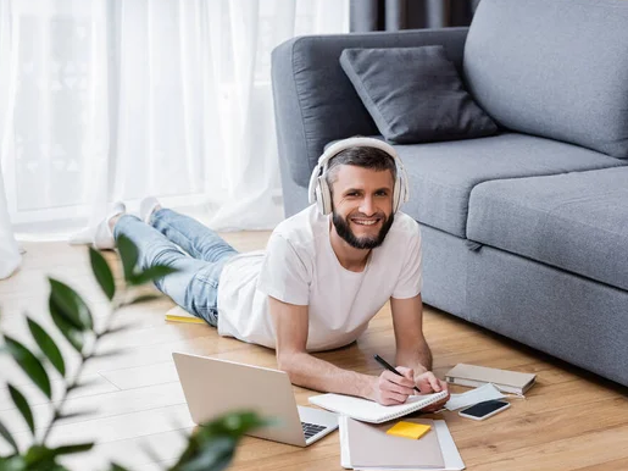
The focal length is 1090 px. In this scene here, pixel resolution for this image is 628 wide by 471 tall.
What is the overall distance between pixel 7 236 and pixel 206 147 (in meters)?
0.98

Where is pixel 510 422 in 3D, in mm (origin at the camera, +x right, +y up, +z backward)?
(470, -448, -2596)

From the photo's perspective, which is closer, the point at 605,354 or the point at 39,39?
the point at 605,354

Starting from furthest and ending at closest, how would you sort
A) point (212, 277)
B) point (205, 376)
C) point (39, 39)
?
1. point (39, 39)
2. point (212, 277)
3. point (205, 376)

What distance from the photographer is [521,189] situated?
300 cm

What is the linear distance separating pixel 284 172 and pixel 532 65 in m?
0.97

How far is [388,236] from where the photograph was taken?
2800 mm

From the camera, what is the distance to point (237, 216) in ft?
14.9

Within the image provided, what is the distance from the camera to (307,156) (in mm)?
3794

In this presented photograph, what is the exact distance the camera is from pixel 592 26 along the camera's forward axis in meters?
3.55

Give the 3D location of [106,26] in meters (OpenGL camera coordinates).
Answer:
(-0.80, 0.81, -4.22)

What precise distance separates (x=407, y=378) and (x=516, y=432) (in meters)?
0.29

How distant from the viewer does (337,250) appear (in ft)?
9.01

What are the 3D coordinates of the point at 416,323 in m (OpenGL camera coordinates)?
(0.27, -0.23, -2.83)

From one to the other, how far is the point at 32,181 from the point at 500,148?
1.88m

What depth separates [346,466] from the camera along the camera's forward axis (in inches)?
92.5

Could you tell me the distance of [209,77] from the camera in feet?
14.8

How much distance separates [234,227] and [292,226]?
180cm

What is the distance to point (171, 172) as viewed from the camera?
4.56 metres

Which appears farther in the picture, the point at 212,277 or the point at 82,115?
the point at 82,115

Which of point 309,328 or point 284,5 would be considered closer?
point 309,328

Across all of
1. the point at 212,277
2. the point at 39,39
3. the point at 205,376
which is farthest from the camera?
the point at 39,39

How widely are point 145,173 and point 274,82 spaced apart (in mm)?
850
